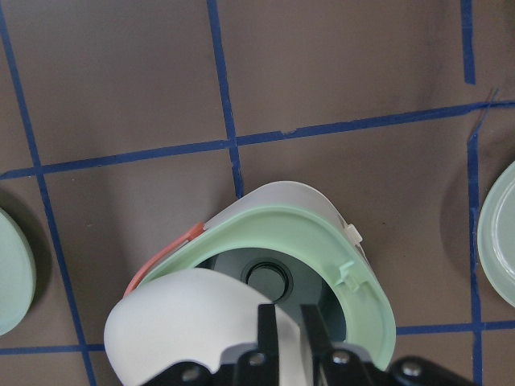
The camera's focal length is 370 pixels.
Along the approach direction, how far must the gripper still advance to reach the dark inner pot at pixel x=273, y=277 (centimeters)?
22.4

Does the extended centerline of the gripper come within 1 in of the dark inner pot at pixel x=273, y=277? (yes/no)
No

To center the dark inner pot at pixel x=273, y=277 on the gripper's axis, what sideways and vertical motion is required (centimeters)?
right 0.2 / down 5.1

